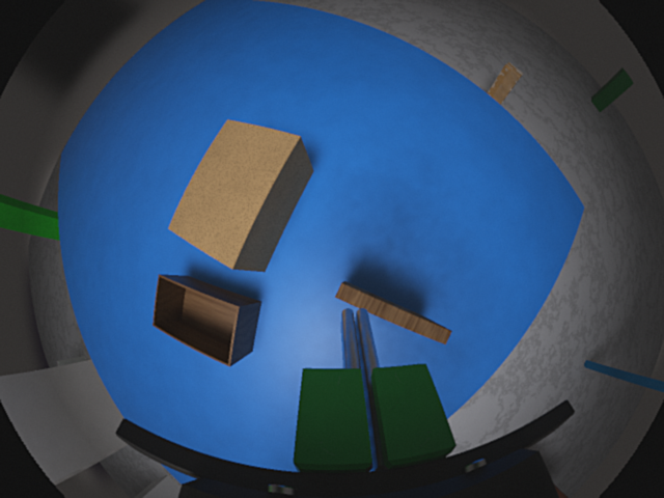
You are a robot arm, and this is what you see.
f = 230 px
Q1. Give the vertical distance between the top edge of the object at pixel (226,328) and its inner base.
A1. 64mm

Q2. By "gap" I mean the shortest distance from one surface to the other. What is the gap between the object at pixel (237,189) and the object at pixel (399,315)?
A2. 102mm

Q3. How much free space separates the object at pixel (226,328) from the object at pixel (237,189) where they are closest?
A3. 40mm

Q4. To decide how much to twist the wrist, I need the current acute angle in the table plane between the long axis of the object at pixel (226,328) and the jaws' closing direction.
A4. 12 degrees

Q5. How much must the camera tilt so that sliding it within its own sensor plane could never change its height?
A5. 9 degrees

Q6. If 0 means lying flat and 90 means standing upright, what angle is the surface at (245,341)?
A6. 90 degrees

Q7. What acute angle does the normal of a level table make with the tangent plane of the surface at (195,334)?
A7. 0 degrees

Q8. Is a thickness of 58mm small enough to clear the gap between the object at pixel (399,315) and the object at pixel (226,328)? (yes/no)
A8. Yes

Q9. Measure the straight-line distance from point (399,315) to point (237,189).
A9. 204mm

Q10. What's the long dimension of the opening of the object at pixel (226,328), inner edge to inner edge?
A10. 133mm

